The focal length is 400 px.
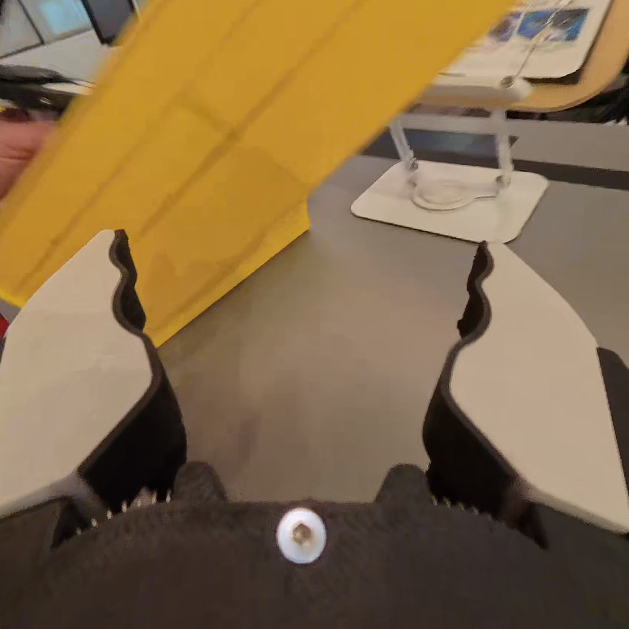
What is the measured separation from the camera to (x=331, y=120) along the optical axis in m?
0.16

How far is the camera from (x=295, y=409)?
14.88 inches

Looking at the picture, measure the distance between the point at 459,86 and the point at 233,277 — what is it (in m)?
0.33

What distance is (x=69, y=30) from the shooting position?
4035 millimetres

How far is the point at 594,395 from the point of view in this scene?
0.252 ft

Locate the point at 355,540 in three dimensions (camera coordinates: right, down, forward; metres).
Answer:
(0.005, 0.027, 0.054)

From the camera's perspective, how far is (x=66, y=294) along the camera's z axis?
3.57 inches

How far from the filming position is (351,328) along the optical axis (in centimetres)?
42.9

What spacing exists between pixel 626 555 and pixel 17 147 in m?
0.40

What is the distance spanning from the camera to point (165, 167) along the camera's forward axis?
6.34 inches

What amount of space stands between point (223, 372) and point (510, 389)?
372 millimetres

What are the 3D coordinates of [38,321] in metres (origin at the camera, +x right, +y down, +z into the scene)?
(-0.059, 0.001, 0.084)

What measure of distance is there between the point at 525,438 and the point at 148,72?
0.501ft

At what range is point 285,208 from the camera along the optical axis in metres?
0.20

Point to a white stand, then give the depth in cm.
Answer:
(449, 194), 54.3 cm
